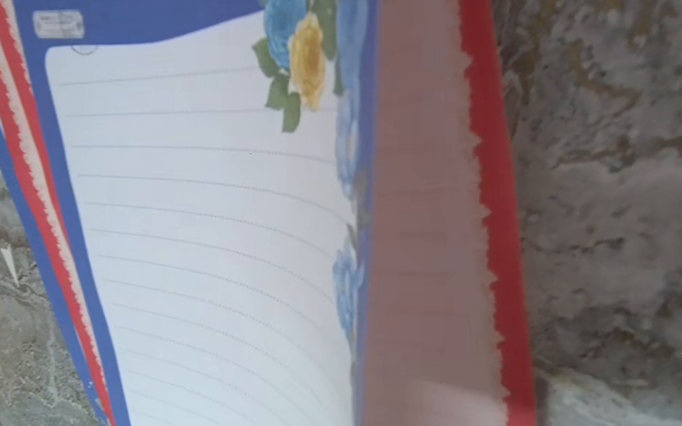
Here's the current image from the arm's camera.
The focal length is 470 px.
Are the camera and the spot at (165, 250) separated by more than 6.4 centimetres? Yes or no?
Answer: Yes.
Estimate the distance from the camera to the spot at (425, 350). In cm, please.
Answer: 11.9 centimetres.
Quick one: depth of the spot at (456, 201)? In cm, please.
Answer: 10.7 centimetres.
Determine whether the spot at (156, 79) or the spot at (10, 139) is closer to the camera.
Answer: The spot at (156, 79).
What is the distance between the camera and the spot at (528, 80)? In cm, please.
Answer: 9.8 centimetres.
